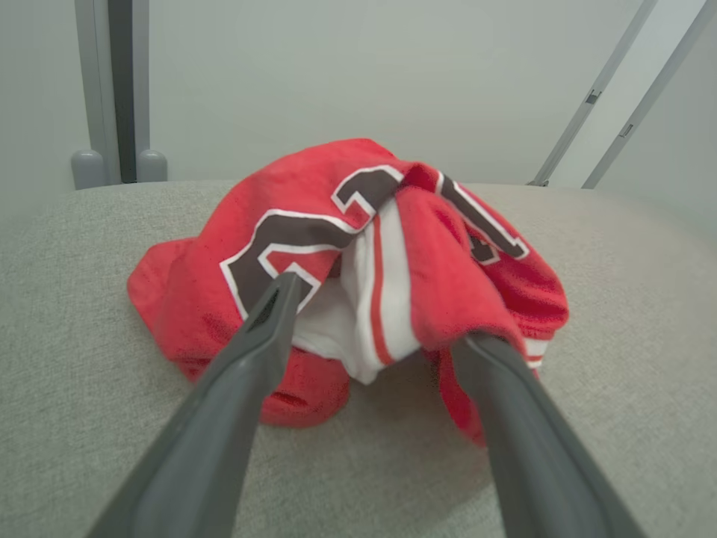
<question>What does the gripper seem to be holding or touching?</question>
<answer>A red, white and black jersey</answer>
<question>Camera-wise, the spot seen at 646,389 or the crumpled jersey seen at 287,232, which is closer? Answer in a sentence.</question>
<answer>It looks like the crumpled jersey is nearer.</answer>
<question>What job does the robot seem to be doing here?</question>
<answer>It seems to be handling a crumpled piece of clothing, perhaps to pick it up or spread it out.</answer>
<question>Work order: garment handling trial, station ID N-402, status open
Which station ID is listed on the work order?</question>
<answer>N-402</answer>
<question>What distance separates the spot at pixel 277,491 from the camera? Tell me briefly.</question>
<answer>Approximately 13.6 cm.</answer>
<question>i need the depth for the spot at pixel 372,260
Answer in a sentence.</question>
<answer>That's 12.1 cm.</answer>
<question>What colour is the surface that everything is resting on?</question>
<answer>Grey</answer>
